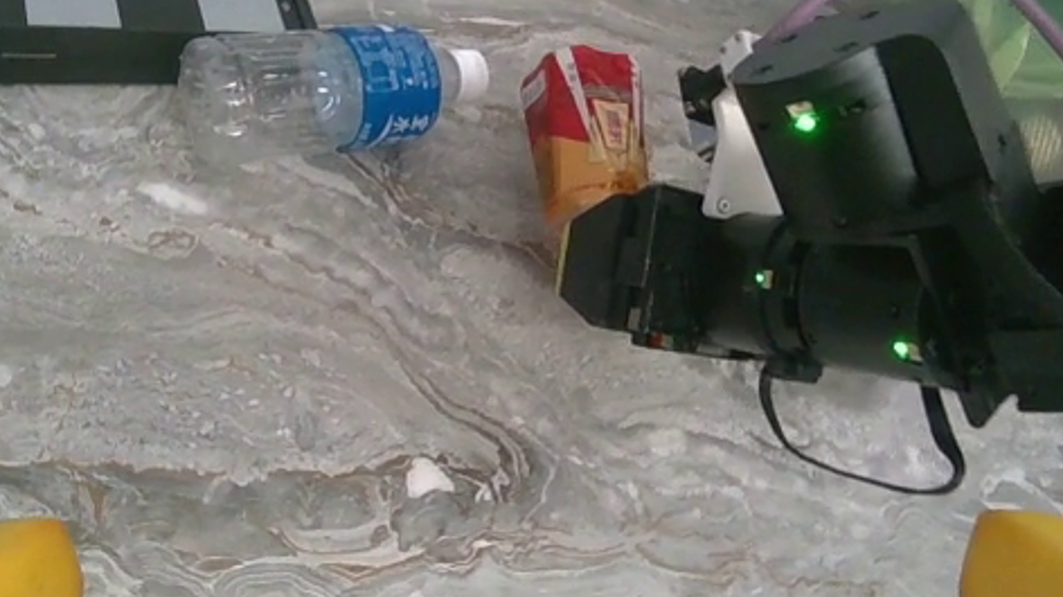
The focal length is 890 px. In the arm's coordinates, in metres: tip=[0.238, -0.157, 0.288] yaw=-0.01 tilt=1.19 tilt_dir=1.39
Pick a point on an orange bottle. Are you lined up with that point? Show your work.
Orange bottle: at (588, 131)
Where the gripper would land if lowered vertically: below the picture
Offset right in the picture ≈ 0.125 m
Offset up in the picture ≈ 0.310 m
Picture right, in the arm's axes = (cos(yaw), sin(yaw)) = (cos(-0.01), sin(-0.01)) = (1.000, -0.010)
Picture up, in the arm's axes = (-sin(yaw), cos(yaw)) = (0.010, 1.000)
Move = offset right × picture right + offset up × picture up = 0.125 × (1.000, -0.010) + 0.310 × (0.010, 1.000) = (0.128, 0.309) m
Target = tip + move = (0.238, -0.157) + (0.128, 0.309) = (0.366, 0.152) m
Length of the move = √(0.128² + 0.309²) = 0.334 m
Lined up (within 0.02 m)? 0.334 ≥ 0.02, so no
